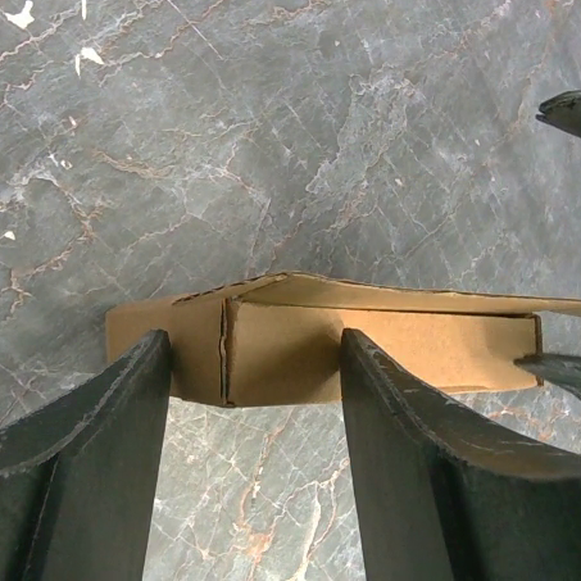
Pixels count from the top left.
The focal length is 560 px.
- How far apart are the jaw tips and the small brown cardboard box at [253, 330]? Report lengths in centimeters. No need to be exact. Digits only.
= 2
